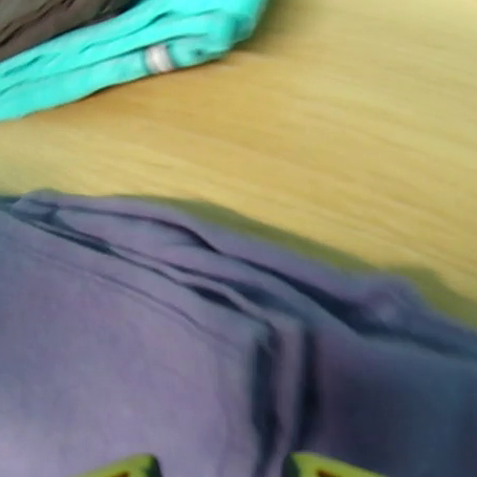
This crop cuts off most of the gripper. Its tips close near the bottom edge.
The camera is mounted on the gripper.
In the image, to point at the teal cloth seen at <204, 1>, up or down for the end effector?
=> Up.
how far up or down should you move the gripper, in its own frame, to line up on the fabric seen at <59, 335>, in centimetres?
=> Down: 3.4 centimeters.
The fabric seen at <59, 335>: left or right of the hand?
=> Left.
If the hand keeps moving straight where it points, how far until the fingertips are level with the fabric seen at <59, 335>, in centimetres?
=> 9.2 centimeters.
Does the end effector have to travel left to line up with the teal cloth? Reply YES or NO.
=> YES.
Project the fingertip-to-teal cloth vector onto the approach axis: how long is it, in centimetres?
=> 15.1 centimeters.
